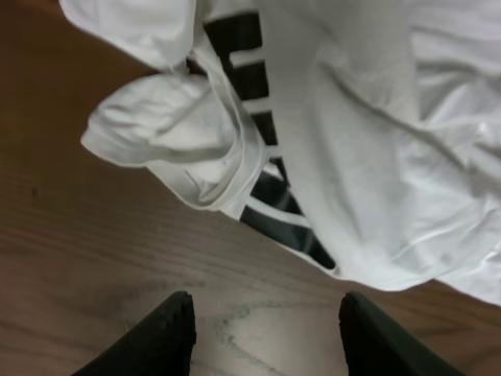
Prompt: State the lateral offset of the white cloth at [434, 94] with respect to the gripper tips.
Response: Right 12.8cm

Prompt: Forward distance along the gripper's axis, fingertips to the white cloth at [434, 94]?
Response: 19.5cm

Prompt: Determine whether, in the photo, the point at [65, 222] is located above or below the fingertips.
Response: Above

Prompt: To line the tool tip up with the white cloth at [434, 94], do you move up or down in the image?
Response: Up

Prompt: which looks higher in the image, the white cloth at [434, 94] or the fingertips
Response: The white cloth at [434, 94]

